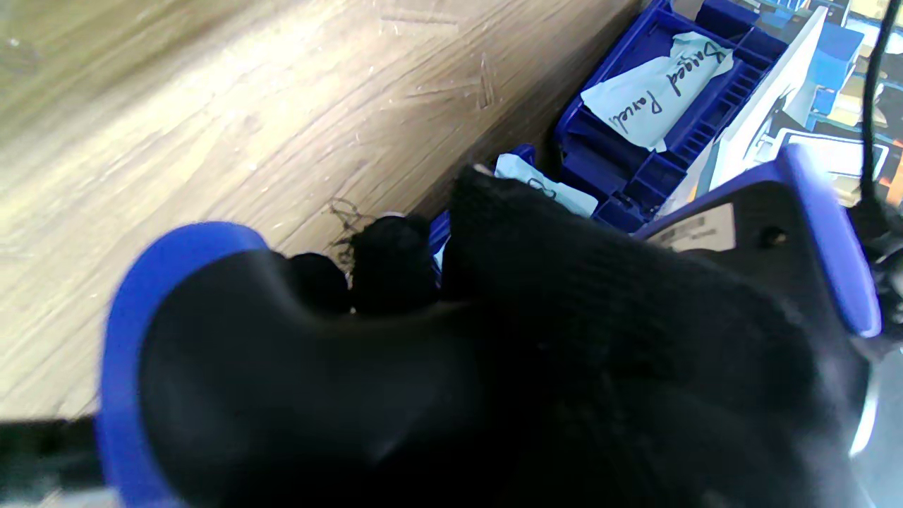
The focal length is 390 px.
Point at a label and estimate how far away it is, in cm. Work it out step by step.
Location: (656, 87)
Edges: (615, 131), (695, 32)
Apparent size = sqrt((695 - 615)^2 + (131 - 32)^2) = 127 px
Physical size: about 13.0 cm
Depth = focal length * physical size / apparent size = 390 * 13.0 / 127 = 39.9 cm
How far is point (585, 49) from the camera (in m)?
0.36
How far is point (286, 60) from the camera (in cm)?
15.8
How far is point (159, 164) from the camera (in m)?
0.14
